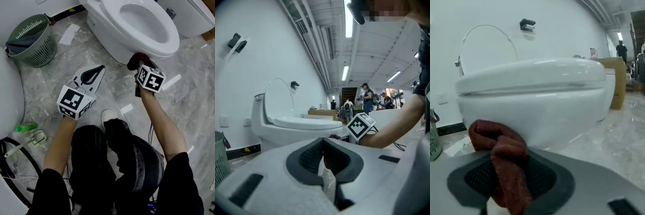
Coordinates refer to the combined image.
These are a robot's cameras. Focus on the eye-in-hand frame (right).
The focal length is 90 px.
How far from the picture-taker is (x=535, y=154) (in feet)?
0.29

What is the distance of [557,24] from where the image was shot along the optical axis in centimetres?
120.2

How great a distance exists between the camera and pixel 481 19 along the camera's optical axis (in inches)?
22.10

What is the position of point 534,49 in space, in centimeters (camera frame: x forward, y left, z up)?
(102.3, 0.3, 72.0)

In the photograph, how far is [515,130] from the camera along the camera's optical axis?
0.10 m

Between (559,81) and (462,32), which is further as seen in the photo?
(462,32)

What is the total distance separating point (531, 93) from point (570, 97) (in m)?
0.04

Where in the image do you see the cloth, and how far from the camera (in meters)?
[497, 133], 0.091 meters

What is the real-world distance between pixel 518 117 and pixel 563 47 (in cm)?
165.4

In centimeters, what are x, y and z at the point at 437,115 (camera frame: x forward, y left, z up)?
(37.2, 64.0, -6.7)

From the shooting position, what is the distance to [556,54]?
127.0 centimetres

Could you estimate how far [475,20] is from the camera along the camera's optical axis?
1.722 ft

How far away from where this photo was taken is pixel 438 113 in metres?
0.51

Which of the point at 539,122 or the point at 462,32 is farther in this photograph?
the point at 462,32

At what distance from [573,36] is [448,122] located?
92.77 inches

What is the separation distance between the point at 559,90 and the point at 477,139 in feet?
0.35

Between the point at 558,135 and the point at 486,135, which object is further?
the point at 558,135

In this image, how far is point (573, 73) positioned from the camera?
9.4 centimetres
